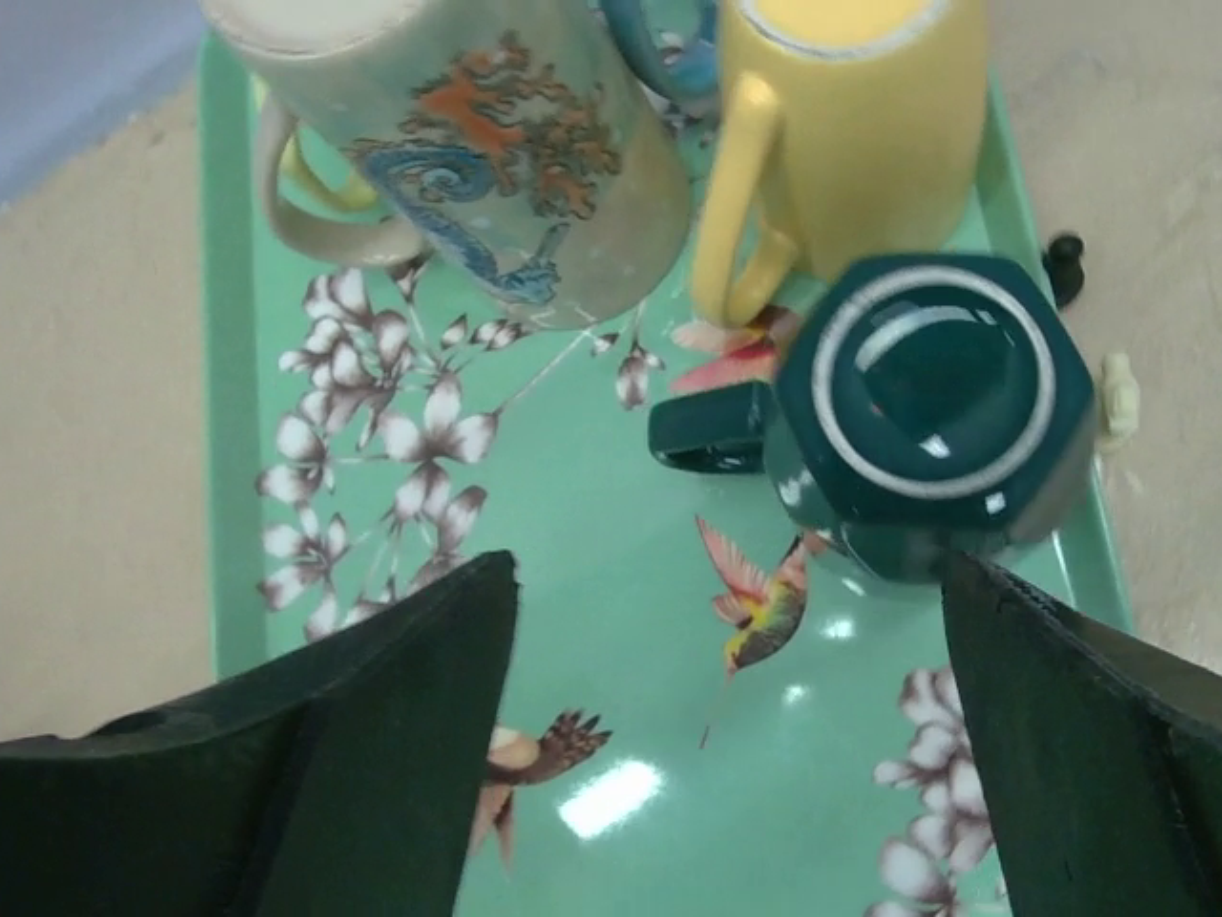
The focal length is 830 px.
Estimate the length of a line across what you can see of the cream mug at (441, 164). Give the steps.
True size ≈ 13.1 cm
Opposite edges: (254, 164), (682, 164)
Size in the image = 682 − 254 = 428 px
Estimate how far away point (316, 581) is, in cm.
30.8
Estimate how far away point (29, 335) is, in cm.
35.9
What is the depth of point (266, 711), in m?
0.078
